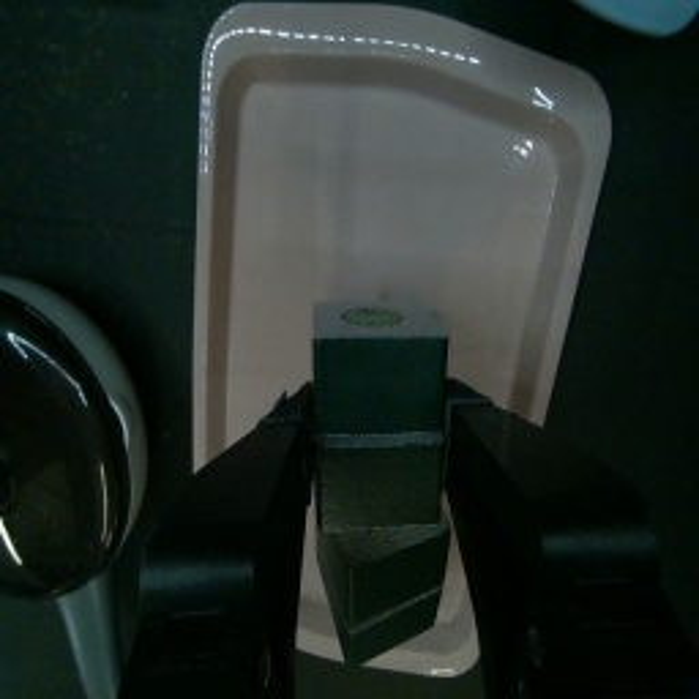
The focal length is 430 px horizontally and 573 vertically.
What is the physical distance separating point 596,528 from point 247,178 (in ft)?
0.474

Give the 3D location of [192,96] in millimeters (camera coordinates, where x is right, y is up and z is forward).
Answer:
(-61, 72, 162)

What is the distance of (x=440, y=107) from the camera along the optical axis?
0.500 feet

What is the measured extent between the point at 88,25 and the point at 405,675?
26.1 cm

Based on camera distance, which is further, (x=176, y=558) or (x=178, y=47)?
(x=178, y=47)

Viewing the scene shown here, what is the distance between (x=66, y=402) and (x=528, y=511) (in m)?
0.163

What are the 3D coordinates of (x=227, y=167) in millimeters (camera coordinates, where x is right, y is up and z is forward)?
(-48, 52, 165)

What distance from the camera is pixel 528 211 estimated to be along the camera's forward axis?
0.157 metres

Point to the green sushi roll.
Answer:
(380,389)

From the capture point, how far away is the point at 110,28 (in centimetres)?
16.0

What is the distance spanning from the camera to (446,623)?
0.685 feet

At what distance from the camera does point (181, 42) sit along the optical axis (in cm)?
15.8

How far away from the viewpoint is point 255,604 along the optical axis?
0.234 feet

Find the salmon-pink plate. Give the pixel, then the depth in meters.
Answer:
[274, 219], 0.169 meters

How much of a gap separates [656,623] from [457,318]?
111 millimetres

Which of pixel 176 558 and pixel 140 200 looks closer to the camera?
pixel 176 558

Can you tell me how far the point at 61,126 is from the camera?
17.2 cm

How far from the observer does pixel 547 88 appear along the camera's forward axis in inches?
5.64
